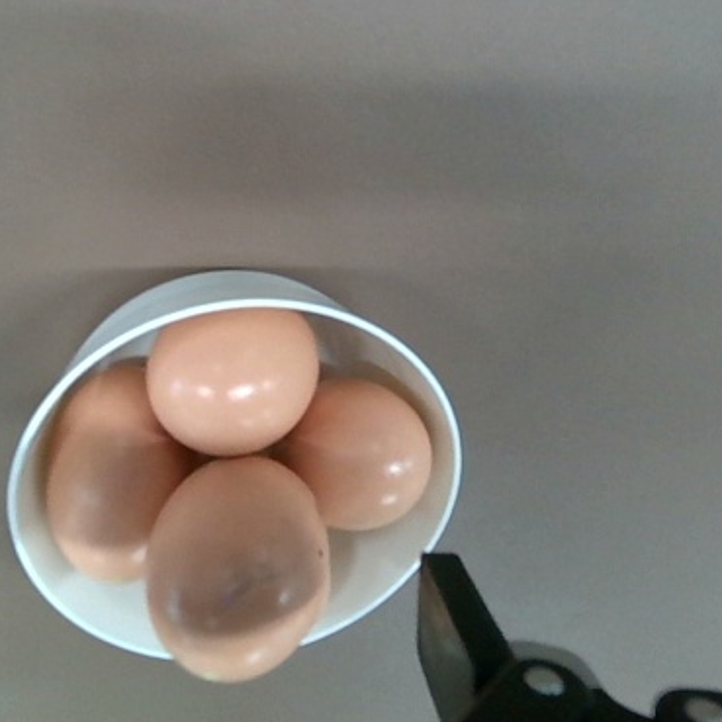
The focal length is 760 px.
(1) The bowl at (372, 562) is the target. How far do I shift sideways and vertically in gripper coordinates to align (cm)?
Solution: right: 4.6 cm / down: 2.4 cm
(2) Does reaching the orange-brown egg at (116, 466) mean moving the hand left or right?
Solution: left
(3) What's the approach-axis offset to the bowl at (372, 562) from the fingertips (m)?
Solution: approximately 0.051 m
